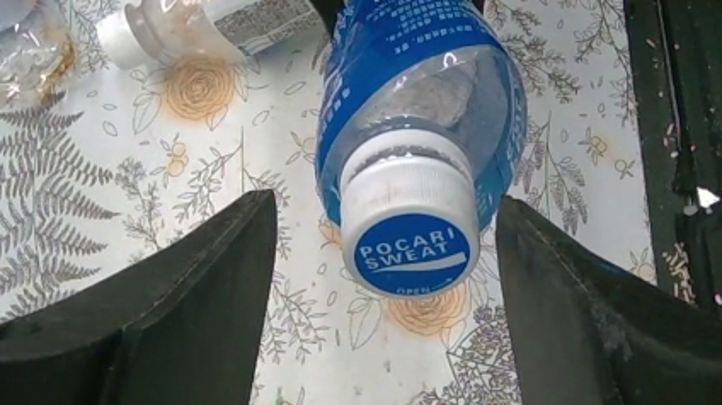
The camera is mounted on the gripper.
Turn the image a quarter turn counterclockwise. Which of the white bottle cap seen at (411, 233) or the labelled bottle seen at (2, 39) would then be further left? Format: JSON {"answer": "the labelled bottle"}
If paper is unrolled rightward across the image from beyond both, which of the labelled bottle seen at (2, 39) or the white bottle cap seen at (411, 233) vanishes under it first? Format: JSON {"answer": "the labelled bottle"}
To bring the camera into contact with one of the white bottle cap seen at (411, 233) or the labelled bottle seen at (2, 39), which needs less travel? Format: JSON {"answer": "the white bottle cap"}
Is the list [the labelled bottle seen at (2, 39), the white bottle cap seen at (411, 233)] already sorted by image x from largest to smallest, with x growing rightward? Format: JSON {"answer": "no"}
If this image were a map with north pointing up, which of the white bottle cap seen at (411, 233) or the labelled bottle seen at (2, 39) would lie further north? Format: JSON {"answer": "the labelled bottle"}
